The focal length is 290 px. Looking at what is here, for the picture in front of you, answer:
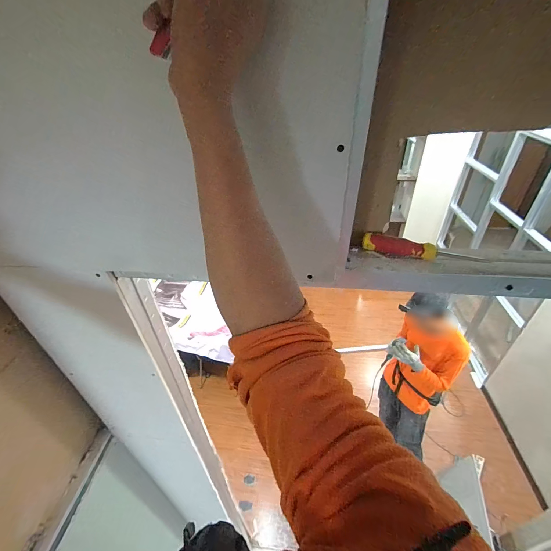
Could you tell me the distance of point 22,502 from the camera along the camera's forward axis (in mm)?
667

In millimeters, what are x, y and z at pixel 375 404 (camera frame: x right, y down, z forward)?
(773, 1004, 2227)

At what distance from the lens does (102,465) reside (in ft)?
2.782

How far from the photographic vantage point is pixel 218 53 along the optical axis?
21.6 cm

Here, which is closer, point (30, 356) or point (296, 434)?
point (296, 434)

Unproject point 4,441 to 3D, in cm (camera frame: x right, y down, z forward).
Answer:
(-58.1, 35.6, 61.6)

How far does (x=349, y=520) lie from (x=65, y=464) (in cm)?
94.2

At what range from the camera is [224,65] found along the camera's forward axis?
0.220 m

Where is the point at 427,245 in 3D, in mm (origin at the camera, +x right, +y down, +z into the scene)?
(232, -45, 438)

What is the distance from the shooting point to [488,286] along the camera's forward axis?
0.428 meters

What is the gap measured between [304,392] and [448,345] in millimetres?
1630

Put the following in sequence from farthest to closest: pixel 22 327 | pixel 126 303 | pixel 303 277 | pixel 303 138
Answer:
1. pixel 22 327
2. pixel 126 303
3. pixel 303 277
4. pixel 303 138

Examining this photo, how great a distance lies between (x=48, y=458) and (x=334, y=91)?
100.6 centimetres

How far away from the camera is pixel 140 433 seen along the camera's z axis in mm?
846

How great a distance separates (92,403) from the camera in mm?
789

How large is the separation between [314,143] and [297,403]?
273 mm

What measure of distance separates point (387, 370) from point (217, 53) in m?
2.132

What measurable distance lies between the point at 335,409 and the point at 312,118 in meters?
0.290

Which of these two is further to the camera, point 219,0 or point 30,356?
point 30,356

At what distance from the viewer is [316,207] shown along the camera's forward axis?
379mm

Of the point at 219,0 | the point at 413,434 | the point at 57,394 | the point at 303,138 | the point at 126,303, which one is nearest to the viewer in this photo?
the point at 219,0

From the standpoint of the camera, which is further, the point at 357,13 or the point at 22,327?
the point at 22,327

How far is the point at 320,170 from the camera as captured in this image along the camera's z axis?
346 mm
